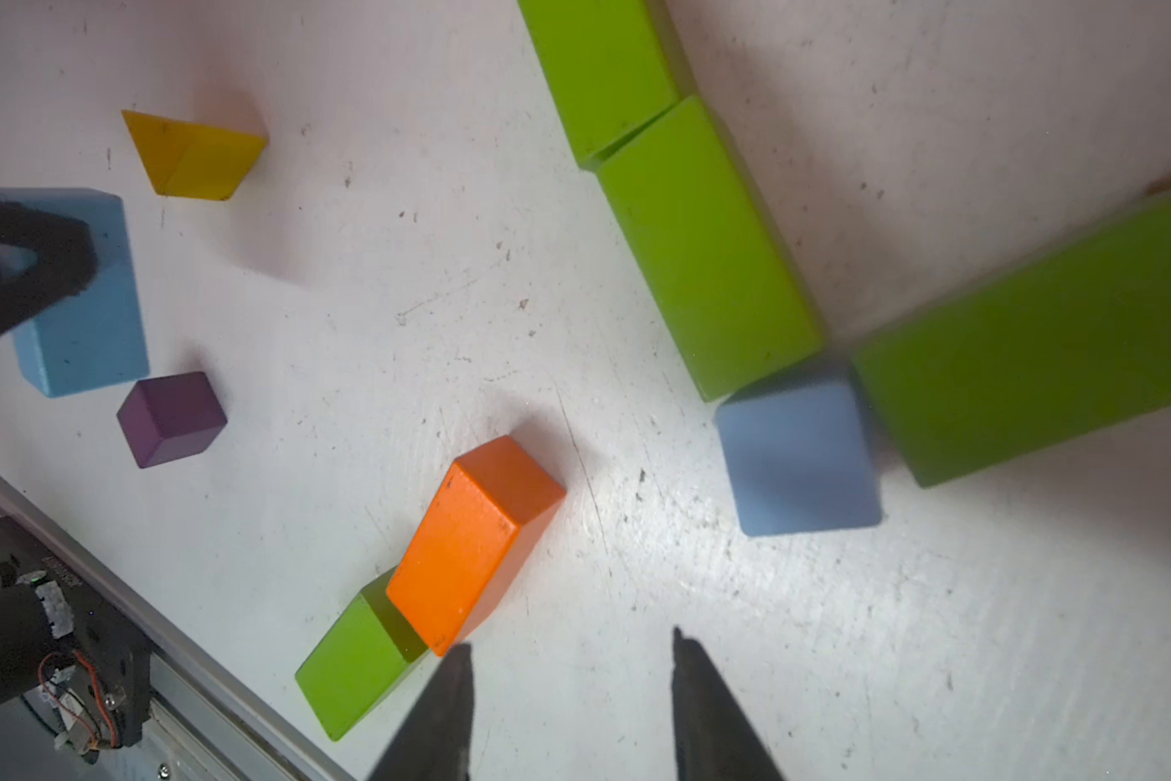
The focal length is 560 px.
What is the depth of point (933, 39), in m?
0.13
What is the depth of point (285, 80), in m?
0.23
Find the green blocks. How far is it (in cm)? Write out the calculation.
Position in the image: (707, 242)
Opposite edges: (650, 127), (768, 374)
Size in pixels = sqrt((768 - 650)^2 + (374 - 127)^2) = 274 px
Actual size ≈ 6.0 cm
Distance from the camera = focal length * actual size / size in pixels = 560 * 6.0 / 274 = 12.3 cm
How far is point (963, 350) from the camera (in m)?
0.11
